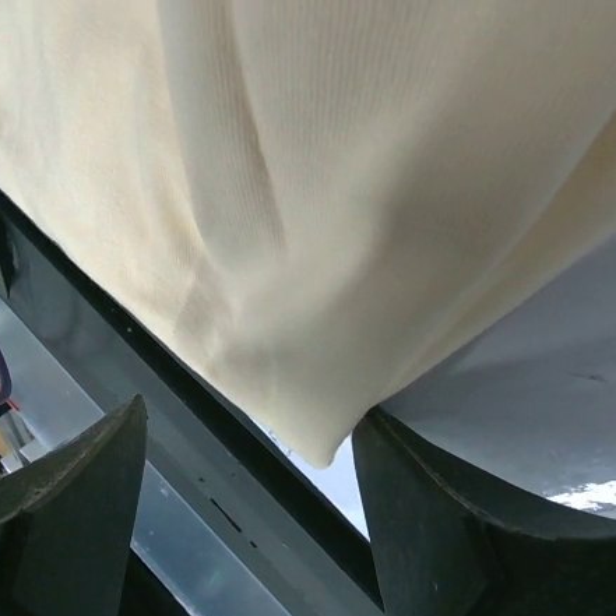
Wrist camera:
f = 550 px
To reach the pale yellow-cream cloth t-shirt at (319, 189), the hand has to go right.
